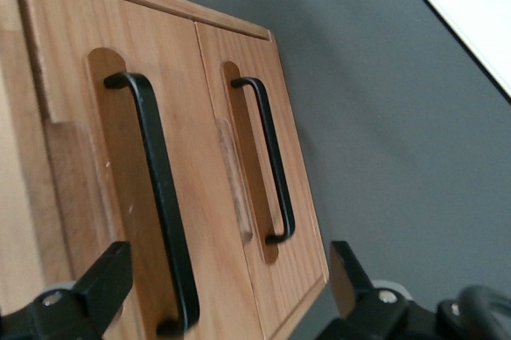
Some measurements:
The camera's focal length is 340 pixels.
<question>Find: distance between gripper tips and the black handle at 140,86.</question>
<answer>108 millimeters</answer>
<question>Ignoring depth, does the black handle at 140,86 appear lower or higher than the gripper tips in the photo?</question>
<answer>higher</answer>
